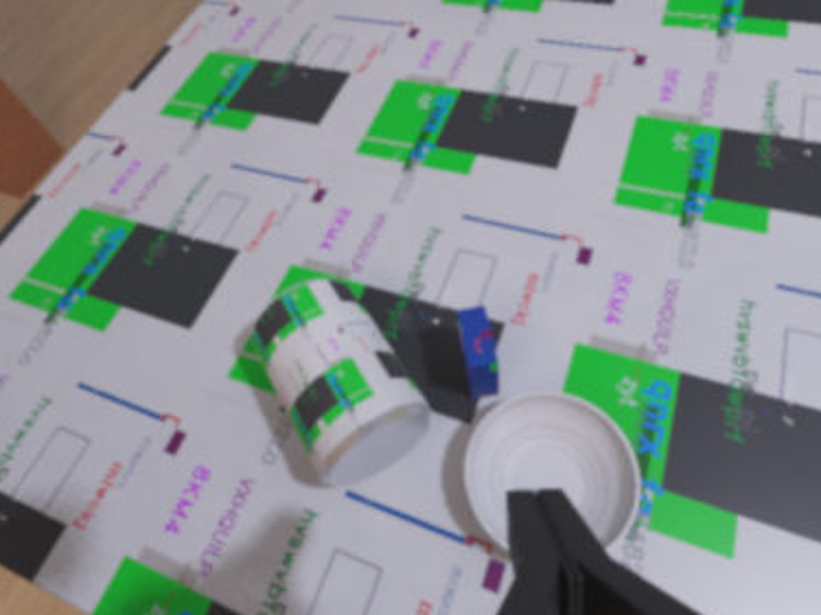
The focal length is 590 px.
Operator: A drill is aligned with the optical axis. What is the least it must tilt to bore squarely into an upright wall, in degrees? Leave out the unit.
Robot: 60
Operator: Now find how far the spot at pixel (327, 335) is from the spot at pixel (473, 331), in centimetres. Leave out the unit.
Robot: 9
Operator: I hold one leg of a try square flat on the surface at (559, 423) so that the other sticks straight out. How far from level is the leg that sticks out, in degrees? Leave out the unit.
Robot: 50
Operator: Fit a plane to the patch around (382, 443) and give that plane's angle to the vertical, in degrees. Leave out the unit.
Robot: 0
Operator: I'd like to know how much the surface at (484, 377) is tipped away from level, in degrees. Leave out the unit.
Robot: 90
